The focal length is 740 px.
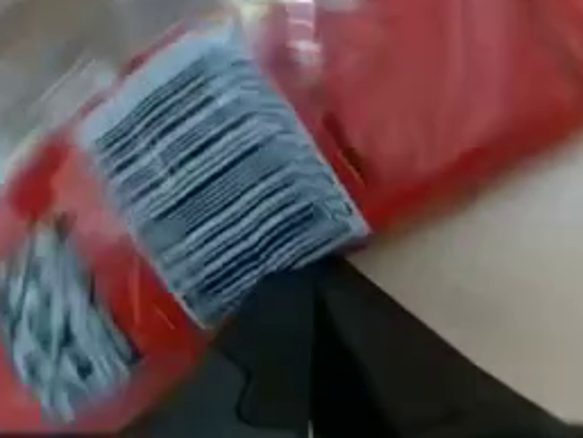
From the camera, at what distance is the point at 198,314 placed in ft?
0.338

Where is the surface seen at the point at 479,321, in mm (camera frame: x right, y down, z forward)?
(27, 14, 110)

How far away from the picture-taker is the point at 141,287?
105mm

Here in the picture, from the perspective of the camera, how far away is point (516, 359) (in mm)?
109

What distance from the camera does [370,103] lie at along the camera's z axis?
0.106 metres

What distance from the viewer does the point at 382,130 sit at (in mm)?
106

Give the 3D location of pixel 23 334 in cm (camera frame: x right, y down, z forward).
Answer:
(-4.0, 1.7, 10.8)

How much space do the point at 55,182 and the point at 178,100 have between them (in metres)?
0.023

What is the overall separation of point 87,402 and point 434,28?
0.074 meters

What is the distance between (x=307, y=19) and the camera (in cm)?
10.8

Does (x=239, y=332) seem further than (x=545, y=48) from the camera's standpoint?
No

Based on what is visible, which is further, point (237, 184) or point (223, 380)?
point (237, 184)

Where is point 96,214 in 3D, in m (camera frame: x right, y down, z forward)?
(-0.029, -0.001, 0.107)

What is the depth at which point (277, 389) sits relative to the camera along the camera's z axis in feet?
0.220

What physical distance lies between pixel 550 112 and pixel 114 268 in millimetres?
66

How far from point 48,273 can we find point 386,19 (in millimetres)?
63

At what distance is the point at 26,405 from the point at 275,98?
0.057 metres

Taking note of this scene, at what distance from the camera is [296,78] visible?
0.106 m

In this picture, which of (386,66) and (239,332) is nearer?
(239,332)

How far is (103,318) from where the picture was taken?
106 mm

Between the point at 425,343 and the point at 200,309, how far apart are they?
0.037m
